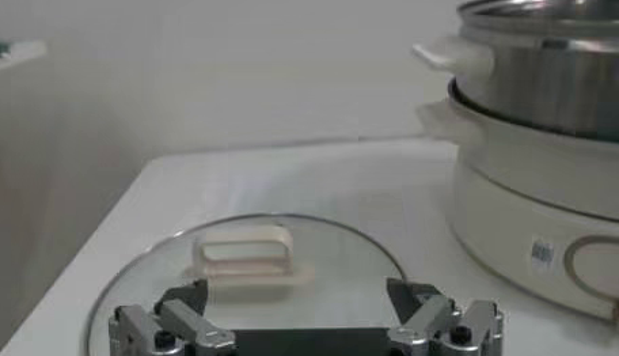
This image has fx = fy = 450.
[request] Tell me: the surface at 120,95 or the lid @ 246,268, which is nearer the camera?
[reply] lid @ 246,268
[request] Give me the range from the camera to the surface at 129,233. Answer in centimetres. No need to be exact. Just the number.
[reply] 53
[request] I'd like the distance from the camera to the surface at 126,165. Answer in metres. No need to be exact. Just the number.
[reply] 0.76
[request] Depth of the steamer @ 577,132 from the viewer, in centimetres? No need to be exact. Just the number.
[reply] 31
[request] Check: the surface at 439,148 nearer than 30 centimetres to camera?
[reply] No
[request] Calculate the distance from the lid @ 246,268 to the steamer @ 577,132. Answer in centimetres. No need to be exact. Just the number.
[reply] 26
